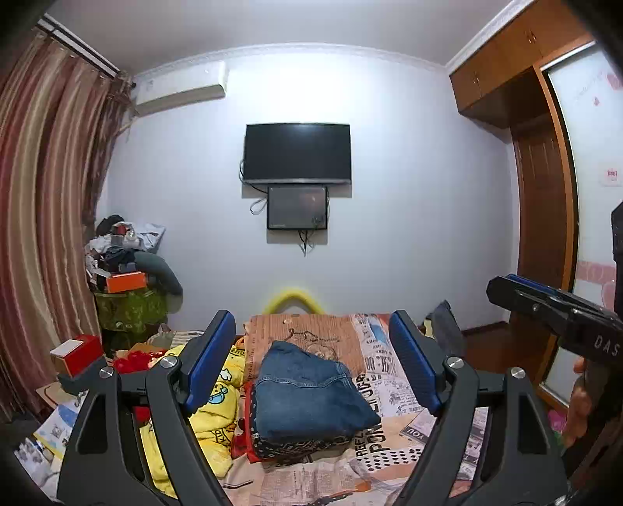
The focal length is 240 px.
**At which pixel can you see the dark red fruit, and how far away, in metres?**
I don't see the dark red fruit anywhere in the frame.

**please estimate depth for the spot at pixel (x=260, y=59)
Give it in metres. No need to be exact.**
1.5 m

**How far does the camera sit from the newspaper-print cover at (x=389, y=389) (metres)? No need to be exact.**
0.5 m

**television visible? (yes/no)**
yes

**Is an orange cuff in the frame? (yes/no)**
no

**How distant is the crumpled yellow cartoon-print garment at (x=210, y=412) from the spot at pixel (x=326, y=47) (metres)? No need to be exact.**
2.4 m

